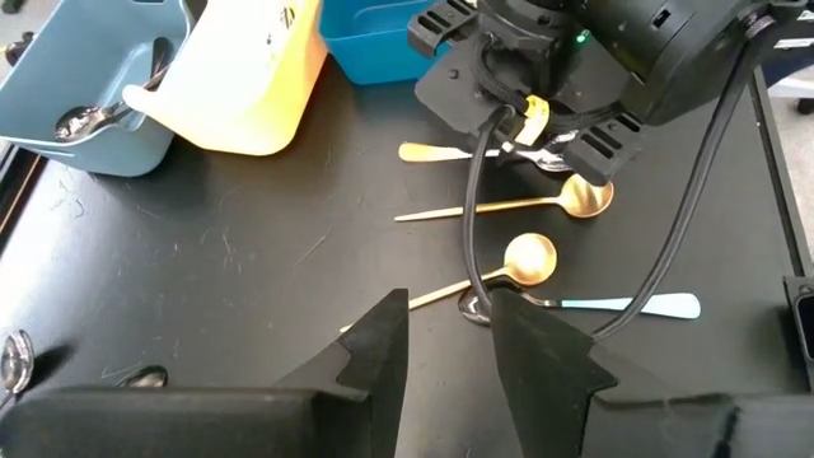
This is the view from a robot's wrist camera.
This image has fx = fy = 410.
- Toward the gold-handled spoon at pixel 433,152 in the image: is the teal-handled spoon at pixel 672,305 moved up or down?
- Up.
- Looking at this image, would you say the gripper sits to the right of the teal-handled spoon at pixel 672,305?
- No.
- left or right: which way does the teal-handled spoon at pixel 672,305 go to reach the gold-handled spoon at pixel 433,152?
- Left.
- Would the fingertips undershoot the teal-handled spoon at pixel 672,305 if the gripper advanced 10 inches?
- No.
